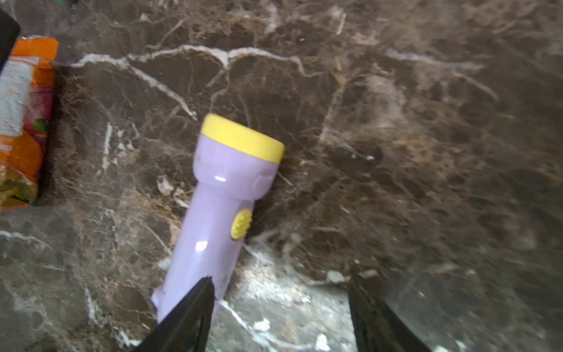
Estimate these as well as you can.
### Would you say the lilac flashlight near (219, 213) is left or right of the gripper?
I'm going with left.

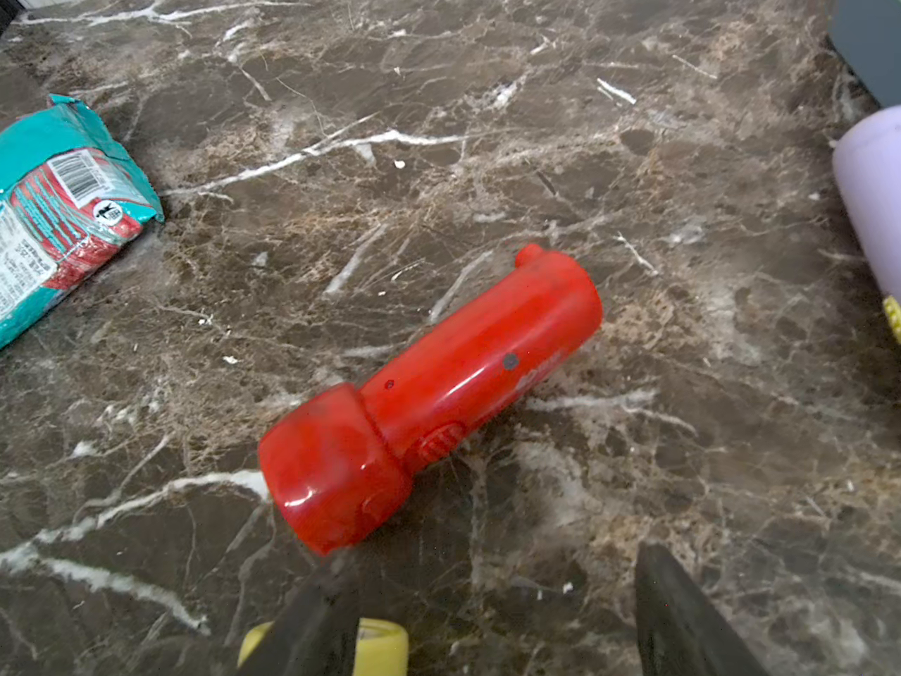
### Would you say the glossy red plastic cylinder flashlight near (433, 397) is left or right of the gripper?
I'm going with left.

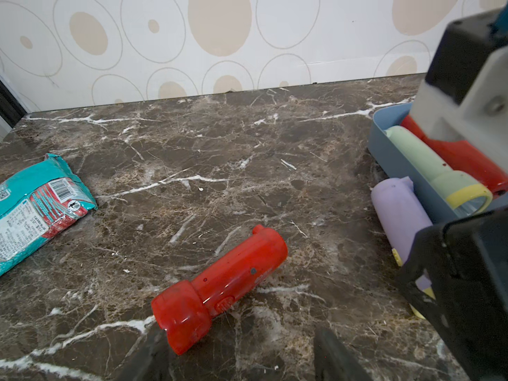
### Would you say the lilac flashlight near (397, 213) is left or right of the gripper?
I'm going with right.

